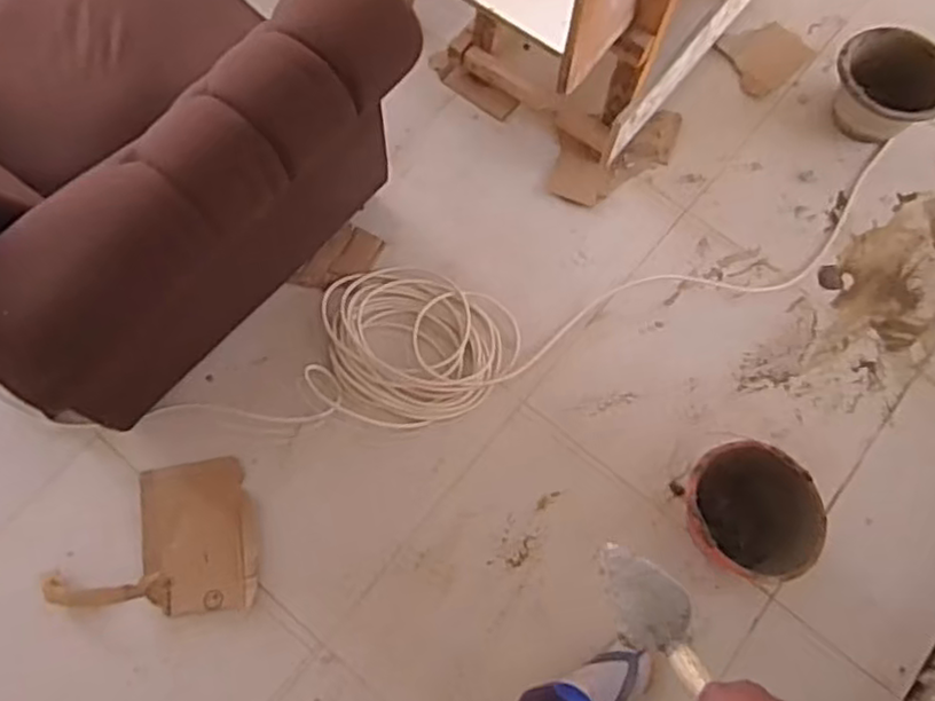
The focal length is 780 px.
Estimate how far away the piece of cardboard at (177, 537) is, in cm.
146.4
